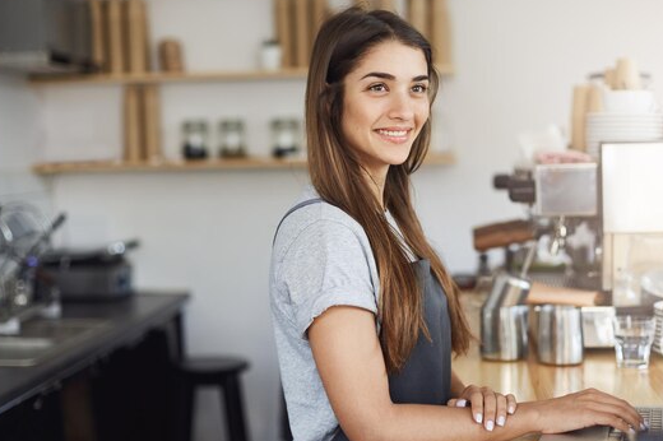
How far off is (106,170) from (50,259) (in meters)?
0.49

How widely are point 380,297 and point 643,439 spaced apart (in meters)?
0.62

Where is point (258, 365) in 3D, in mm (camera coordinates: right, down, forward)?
(-324, 640, 4492)

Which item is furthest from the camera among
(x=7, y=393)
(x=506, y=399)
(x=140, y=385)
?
(x=140, y=385)

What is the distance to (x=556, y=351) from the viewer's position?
2.19 m

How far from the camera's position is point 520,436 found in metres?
1.65

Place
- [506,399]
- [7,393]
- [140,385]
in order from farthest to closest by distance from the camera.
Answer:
[140,385] > [7,393] > [506,399]

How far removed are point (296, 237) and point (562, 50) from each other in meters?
2.87

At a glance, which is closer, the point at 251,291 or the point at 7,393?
the point at 7,393

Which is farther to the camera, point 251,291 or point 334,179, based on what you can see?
point 251,291

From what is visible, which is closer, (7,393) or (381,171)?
(381,171)

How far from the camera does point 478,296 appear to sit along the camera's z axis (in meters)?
2.73

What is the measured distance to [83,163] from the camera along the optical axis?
4402 mm

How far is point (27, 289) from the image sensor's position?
3.62 m

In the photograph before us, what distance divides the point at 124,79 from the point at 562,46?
72.1 inches

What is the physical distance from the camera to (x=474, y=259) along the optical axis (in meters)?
4.33

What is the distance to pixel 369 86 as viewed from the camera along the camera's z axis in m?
1.75

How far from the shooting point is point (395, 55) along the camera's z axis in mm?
1753

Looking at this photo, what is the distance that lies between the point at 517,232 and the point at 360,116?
97cm

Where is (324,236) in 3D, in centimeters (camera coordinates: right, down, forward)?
(-1, 2, 159)

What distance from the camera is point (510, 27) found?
13.8 ft

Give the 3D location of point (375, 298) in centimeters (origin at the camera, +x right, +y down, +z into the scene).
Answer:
(7, 13, 162)

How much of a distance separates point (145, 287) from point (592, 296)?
2.59m
